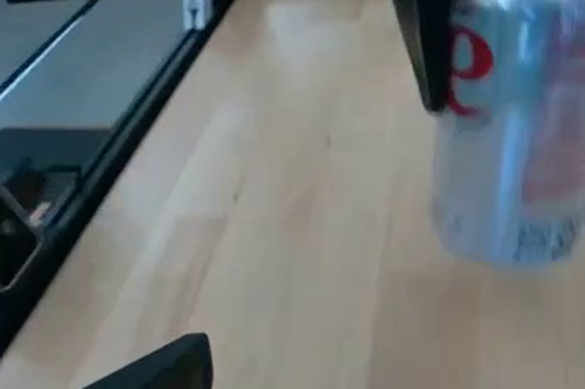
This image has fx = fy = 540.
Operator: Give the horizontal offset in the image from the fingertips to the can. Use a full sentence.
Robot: To be in line with the can, the fingertips should slide 4.7 cm to the right.
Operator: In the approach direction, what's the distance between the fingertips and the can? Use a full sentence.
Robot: Only counting the approach direction, the can is forward of the fingertip plane by 9.1 cm.
